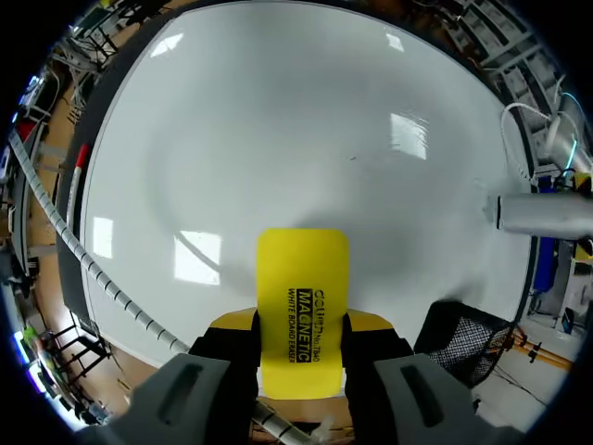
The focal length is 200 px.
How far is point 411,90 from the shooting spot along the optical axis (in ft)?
0.580

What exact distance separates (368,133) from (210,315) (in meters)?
0.233

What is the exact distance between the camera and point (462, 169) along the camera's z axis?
0.184 metres

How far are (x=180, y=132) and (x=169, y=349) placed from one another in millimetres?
234

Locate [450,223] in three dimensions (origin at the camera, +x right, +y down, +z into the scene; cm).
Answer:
(17.5, -0.4, 18.0)

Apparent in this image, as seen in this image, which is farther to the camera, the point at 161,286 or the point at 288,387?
the point at 161,286

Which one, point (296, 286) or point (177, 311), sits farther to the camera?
point (177, 311)

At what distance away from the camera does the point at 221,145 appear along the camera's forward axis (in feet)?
0.514

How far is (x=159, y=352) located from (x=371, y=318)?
9.24 inches

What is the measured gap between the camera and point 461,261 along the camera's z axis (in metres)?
0.183

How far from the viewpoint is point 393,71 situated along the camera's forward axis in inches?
6.88

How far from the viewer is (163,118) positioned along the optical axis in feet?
0.488

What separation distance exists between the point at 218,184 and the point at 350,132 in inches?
5.19

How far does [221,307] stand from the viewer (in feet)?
0.514

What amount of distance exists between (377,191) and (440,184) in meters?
0.090

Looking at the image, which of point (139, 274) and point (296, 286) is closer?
point (296, 286)

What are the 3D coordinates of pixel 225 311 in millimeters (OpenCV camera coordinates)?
(-69, 78, 157)

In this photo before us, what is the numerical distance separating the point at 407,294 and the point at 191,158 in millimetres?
253

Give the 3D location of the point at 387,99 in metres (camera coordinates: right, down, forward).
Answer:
(0.099, -0.146, 0.173)

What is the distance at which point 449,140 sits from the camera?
18.2cm

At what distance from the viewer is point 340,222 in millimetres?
167
